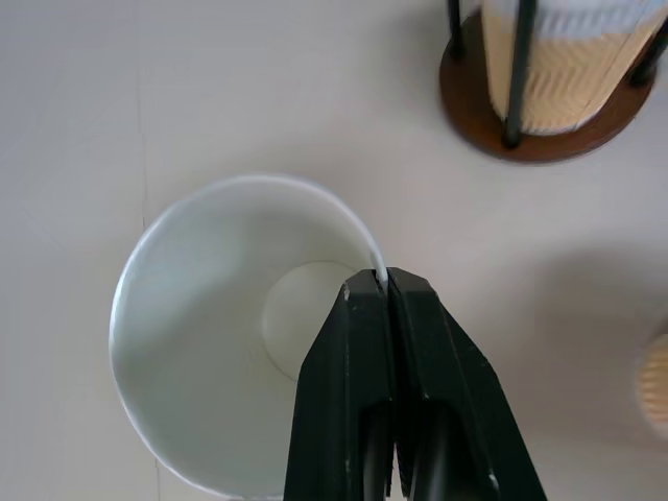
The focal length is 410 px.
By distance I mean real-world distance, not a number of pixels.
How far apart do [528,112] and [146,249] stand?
17.4cm

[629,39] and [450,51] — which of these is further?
[450,51]

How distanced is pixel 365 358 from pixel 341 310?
0.012 meters

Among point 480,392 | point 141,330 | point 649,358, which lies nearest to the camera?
point 480,392

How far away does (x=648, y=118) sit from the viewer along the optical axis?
19.8 centimetres

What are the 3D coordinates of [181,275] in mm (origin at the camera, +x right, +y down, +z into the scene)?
(-43, 7, 117)

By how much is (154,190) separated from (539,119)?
0.240m

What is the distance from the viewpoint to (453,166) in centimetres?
22.4

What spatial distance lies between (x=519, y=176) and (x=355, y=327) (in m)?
0.179

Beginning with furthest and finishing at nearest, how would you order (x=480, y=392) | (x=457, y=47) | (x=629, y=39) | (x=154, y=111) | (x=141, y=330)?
(x=154, y=111)
(x=457, y=47)
(x=629, y=39)
(x=141, y=330)
(x=480, y=392)

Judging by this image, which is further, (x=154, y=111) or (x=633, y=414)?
(x=154, y=111)

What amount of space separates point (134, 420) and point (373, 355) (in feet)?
0.221

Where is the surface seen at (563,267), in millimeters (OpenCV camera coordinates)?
(111, 8, 198)

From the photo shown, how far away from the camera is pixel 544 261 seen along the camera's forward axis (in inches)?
7.92

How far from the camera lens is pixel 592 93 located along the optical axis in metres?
0.173

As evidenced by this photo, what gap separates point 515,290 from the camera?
203mm

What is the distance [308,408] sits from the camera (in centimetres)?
6.0

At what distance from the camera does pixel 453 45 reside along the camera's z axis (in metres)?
0.223

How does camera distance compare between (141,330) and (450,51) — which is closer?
(141,330)

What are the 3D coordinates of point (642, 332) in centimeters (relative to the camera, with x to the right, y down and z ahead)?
(14.0, 3.7, 18.3)

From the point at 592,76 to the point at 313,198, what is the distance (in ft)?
0.455

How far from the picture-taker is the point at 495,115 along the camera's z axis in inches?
8.58

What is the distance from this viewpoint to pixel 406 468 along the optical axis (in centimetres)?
6.7
